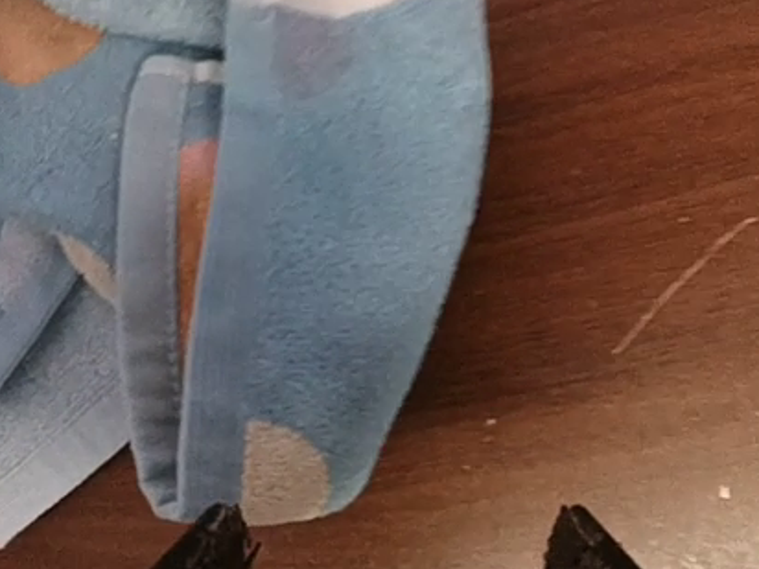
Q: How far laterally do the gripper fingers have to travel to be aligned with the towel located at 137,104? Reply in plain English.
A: Close to 66 mm to the left.
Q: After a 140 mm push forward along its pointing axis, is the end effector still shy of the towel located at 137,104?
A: no
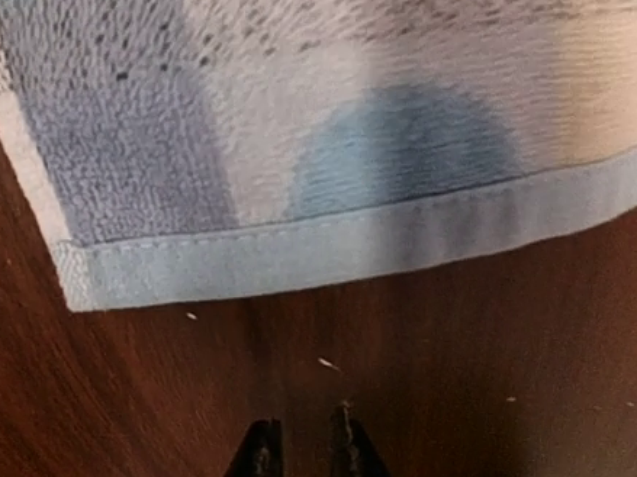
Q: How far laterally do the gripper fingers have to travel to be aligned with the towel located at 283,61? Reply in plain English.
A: Close to 4 mm to the left.
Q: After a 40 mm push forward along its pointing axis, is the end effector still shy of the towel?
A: no
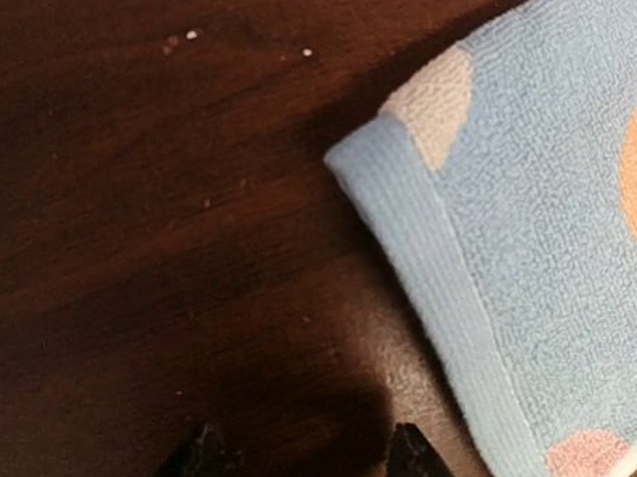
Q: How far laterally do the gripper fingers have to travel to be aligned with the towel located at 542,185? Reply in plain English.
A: Close to 52 mm to the right.
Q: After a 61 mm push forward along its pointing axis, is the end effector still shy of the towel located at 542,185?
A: no
